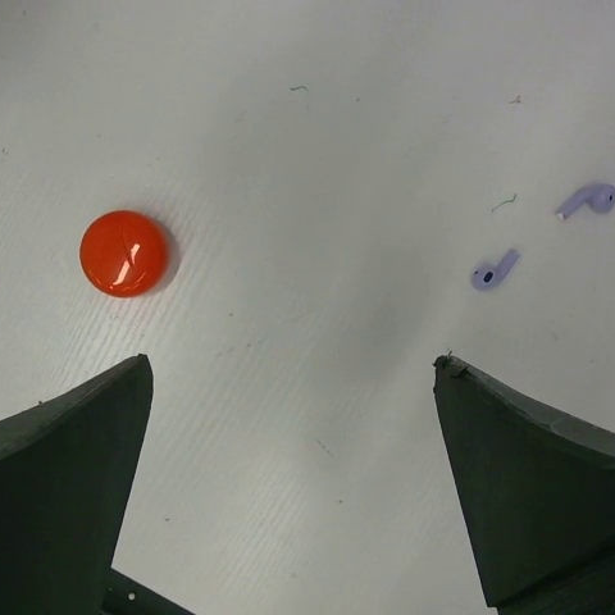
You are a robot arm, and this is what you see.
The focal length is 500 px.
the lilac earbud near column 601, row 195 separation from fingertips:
22.8cm
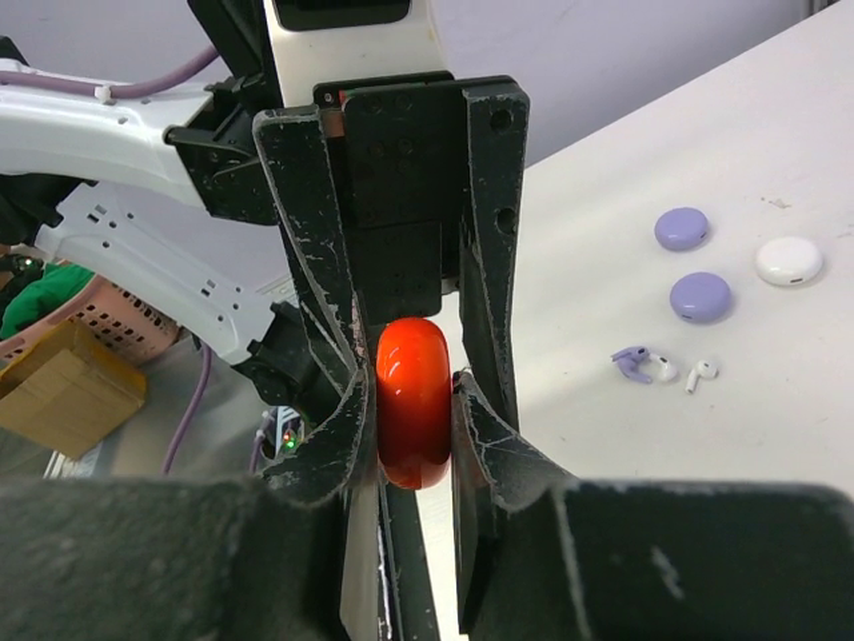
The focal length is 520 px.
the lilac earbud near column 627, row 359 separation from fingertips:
36.4cm
